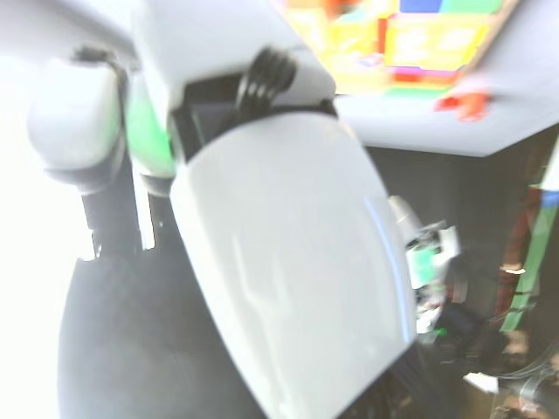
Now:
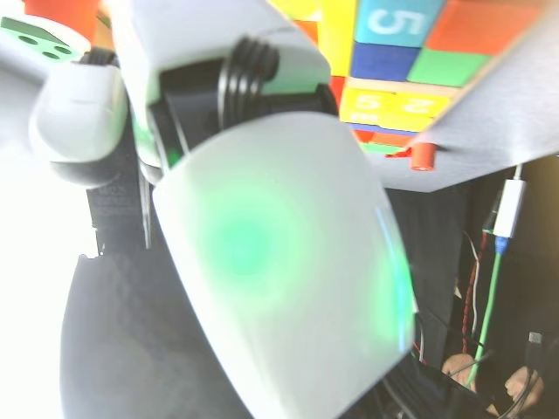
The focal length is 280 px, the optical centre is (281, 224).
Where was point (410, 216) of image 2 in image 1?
[464, 184]
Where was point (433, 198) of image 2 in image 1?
[491, 167]
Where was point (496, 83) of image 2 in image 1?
[531, 21]
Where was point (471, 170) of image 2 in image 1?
[524, 124]
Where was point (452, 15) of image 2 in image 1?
out of view
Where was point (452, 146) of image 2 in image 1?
[500, 95]
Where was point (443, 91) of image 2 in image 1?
[469, 25]
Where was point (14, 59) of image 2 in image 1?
[123, 31]
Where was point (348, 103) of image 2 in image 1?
[392, 44]
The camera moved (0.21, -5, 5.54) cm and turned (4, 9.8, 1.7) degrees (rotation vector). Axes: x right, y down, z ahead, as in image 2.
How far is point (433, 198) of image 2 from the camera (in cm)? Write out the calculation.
In image 1: (491, 167)
Lens distortion: too large to triangulate
Estimated depth ≈ 89.9 cm
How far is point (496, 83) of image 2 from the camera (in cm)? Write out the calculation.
In image 1: (531, 21)
Lens distortion: too large to triangulate
Estimated depth ≈ 18.7 cm
